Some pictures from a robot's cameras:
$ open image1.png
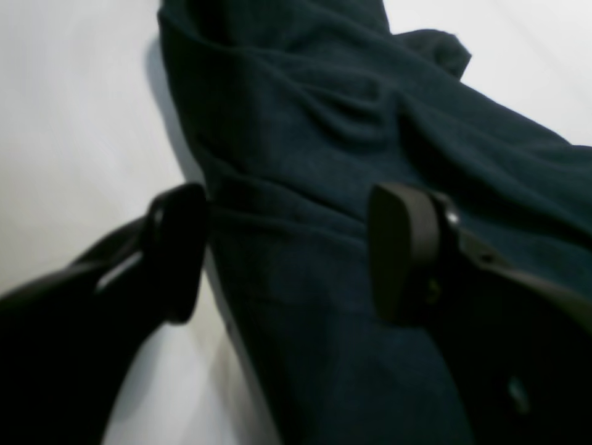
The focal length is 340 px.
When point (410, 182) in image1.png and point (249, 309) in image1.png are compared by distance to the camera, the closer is point (249, 309) in image1.png.
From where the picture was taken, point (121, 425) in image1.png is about 0.128 metres away.
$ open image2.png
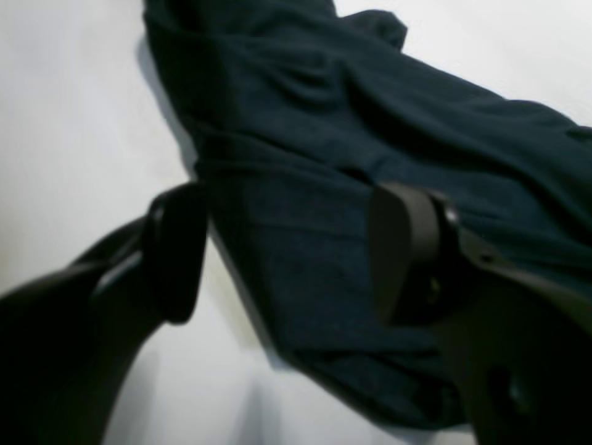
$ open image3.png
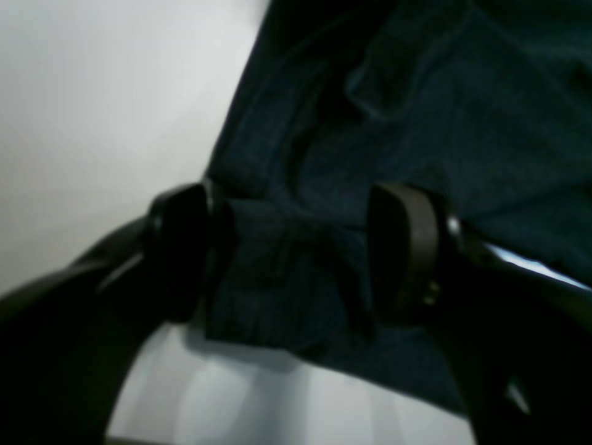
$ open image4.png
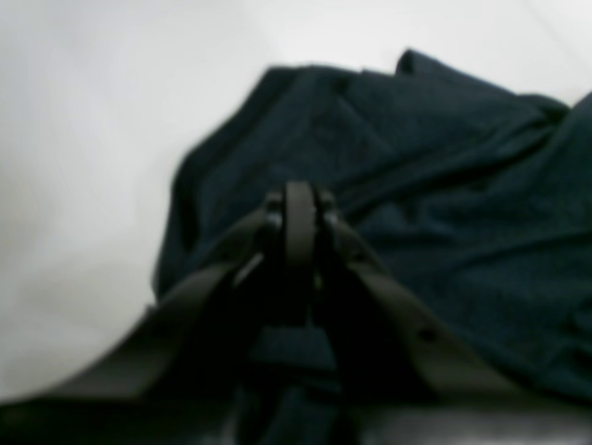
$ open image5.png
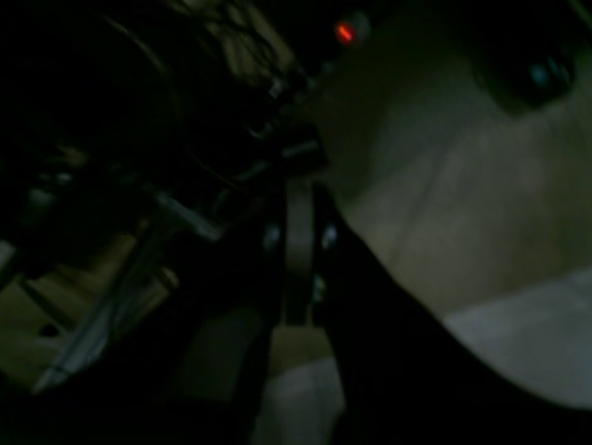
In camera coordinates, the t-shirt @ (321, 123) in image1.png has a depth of 0.165 metres.
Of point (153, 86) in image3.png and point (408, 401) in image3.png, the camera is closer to point (153, 86) in image3.png.
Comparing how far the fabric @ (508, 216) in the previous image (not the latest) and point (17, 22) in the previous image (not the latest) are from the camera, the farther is the fabric @ (508, 216) in the previous image (not the latest).
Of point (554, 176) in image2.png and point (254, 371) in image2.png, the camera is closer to point (254, 371) in image2.png.
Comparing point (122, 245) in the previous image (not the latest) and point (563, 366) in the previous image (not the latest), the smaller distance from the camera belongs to point (122, 245) in the previous image (not the latest).
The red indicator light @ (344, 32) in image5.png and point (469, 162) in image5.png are 0.467 metres apart.
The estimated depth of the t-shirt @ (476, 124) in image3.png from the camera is 0.162 metres.
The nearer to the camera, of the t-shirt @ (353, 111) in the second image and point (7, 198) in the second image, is point (7, 198) in the second image.
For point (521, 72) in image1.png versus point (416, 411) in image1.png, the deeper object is point (521, 72) in image1.png.
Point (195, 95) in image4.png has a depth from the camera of 0.186 metres.
